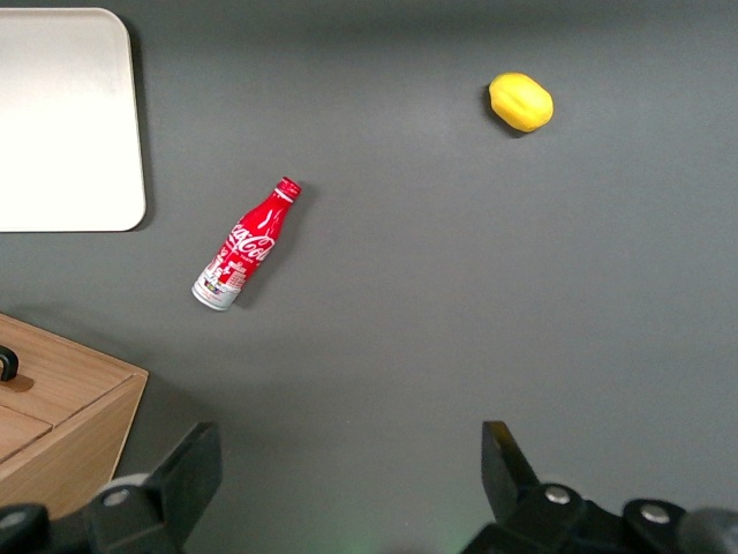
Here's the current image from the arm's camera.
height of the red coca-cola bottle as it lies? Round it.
around 6 centimetres
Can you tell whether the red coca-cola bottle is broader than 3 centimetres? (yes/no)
yes
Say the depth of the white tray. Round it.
around 57 centimetres
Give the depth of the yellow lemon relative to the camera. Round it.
around 52 centimetres
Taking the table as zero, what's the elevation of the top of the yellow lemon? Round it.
around 5 centimetres
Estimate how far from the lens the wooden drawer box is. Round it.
around 47 centimetres
